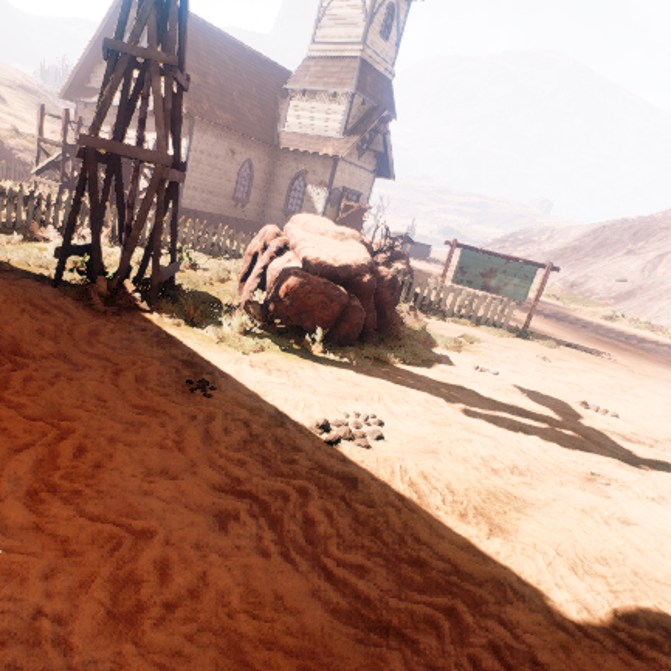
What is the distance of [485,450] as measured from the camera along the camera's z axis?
5907 millimetres

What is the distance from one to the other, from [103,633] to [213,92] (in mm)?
25761

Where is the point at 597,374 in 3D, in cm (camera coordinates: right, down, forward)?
(637, 101, 1309)

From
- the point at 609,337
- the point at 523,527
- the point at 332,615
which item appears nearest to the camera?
the point at 332,615

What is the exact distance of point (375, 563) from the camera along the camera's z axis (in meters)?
3.34

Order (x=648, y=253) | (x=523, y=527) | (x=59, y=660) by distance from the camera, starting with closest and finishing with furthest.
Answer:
(x=59, y=660) → (x=523, y=527) → (x=648, y=253)

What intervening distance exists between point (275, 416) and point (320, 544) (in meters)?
2.02

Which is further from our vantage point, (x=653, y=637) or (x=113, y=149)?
(x=113, y=149)

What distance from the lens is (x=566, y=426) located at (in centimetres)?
786

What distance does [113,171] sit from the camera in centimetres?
880

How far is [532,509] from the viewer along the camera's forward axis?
4802mm

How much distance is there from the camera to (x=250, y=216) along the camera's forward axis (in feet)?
89.6

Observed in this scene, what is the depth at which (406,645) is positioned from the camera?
2.73 metres

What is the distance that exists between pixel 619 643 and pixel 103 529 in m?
3.34

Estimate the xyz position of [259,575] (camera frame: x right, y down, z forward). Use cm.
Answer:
(-46, 145, 287)

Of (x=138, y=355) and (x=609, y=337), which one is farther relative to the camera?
(x=609, y=337)

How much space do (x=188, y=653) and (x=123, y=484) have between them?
4.75 feet

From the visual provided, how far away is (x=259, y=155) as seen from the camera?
86.8ft

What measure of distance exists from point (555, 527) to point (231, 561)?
10.2 ft

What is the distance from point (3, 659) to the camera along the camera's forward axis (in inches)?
74.6

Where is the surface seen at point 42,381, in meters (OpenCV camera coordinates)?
(-2.81, 0.45, 4.43)

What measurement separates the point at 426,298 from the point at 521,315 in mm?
8636

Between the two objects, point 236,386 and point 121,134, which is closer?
point 236,386
